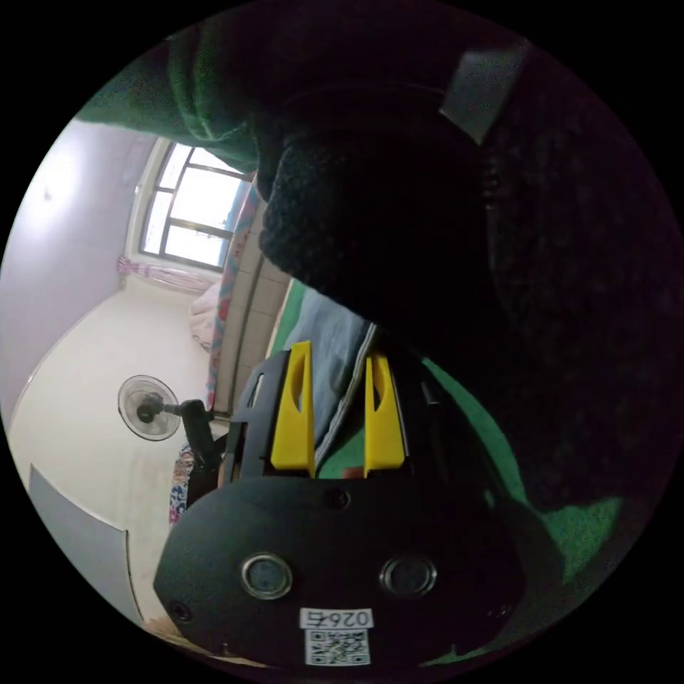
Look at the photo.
**Between the spot at (179, 234) and the spot at (239, 330), how far is it?
(A) 761 centimetres (B) 493 centimetres (C) 207 centimetres (D) 320 centimetres**
D

**Is the spot at (246, 243) nearer the camera than the spot at (179, 234), or is it the reverse?
(A) the spot at (246, 243) (B) the spot at (179, 234)**
A

**Identify the one closer to the camera: the spot at (239, 330) or the spot at (193, 251).
(A) the spot at (239, 330) (B) the spot at (193, 251)**
A

